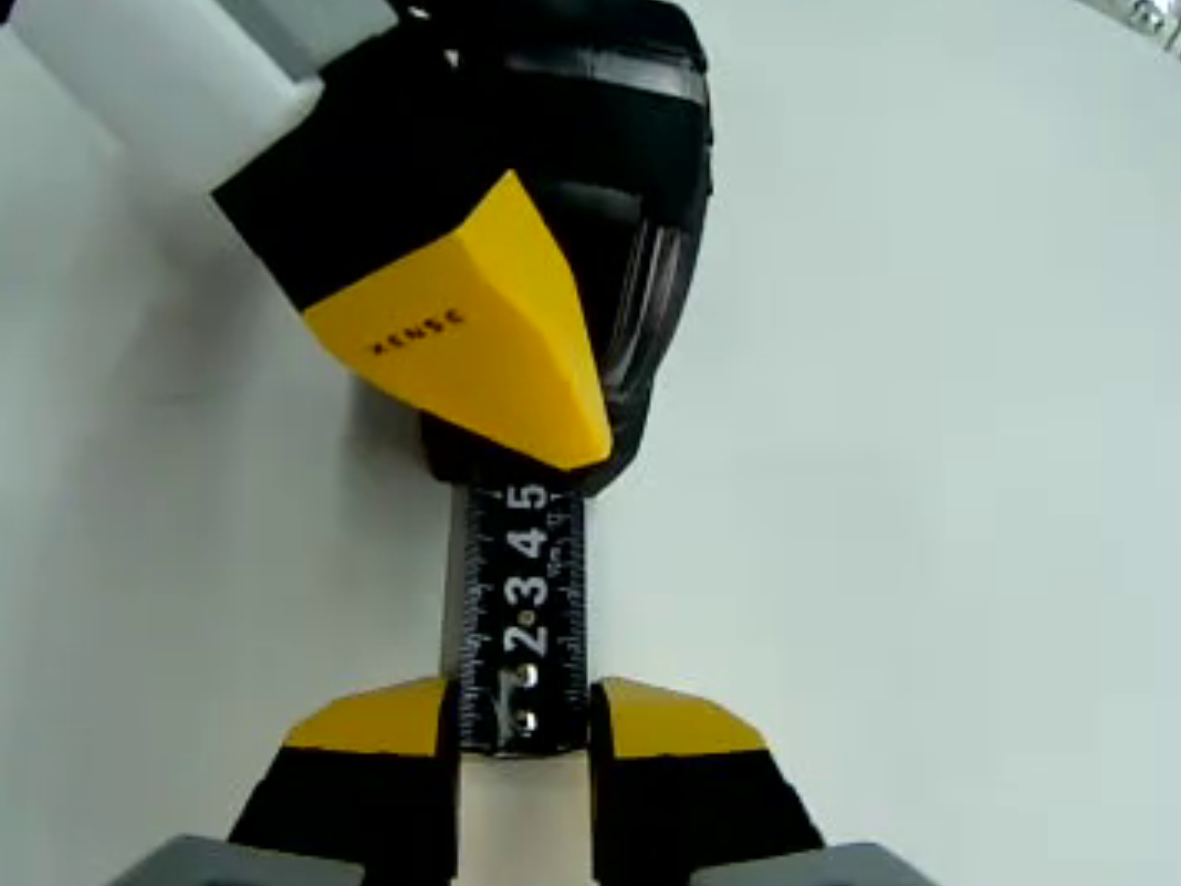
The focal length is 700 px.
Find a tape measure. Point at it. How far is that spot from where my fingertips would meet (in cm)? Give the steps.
Where the fingertips would meet: at (551, 672), depth ≈ 12.5 cm
Tape measure: at (522, 602), depth ≈ 12.1 cm
Forward = object depth - fingertip depth = 12.1 - 12.5 = -0.4 cm
Right of the fingertips ≈ -0.5 cm
Down from the fingertips ≈ -1.7 cm
Straight-line distance = √(forward² + right² + down²) = √((-0.4)² + (-0.5)² + (-1.7)²) = 1.8 cm
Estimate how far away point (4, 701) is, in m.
0.106
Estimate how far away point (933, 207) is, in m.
0.222
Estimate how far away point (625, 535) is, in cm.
14.6
